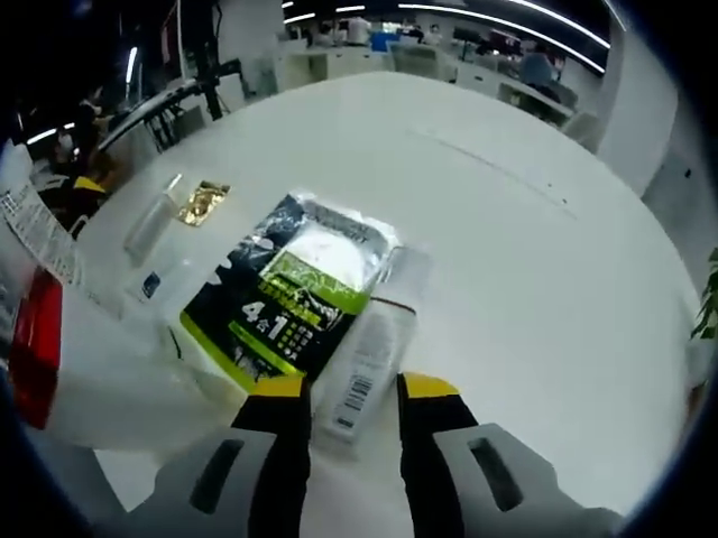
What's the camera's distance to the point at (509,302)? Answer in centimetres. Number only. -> 15.0
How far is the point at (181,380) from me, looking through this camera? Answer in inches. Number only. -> 4.8
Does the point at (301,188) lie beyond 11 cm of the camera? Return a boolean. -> True
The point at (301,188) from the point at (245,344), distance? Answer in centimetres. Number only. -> 16.0
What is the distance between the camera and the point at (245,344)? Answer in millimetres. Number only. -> 137
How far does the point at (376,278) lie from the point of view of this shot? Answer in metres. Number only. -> 0.165
